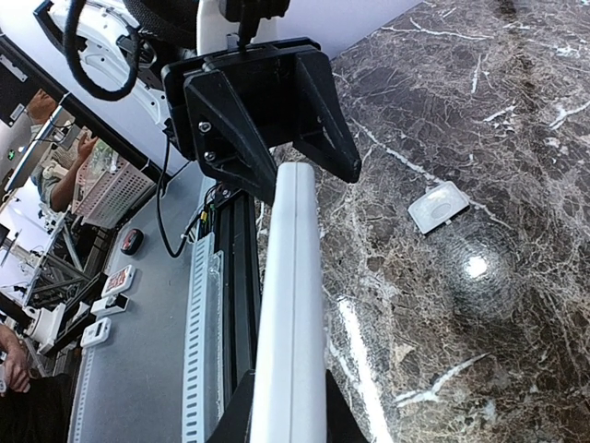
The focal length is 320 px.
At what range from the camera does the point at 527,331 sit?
0.155 metres

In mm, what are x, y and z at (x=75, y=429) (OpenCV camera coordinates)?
(-413, 404, 429)

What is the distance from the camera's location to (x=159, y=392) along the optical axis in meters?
0.344

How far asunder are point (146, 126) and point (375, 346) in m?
0.711

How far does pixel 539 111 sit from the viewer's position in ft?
0.746

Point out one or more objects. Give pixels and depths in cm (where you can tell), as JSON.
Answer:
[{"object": "remote", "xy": [288, 332], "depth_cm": 7.3}, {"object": "white slotted cable duct", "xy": [200, 351]}, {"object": "small white square cover plate", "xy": [442, 207], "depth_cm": 24.9}]

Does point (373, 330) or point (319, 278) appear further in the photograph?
point (373, 330)

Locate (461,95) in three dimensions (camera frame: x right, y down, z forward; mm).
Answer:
(204, -148, 310)

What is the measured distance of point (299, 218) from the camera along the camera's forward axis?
0.347ft

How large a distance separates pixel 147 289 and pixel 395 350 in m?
0.454

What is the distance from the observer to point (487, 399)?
0.491ft

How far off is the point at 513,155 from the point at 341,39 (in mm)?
512

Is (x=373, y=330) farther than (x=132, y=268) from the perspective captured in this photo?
No

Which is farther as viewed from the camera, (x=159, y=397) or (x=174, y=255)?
(x=174, y=255)

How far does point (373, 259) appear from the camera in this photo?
0.272 m

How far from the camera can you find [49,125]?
0.722m

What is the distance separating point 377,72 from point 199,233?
39.1cm

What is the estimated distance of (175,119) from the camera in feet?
0.583
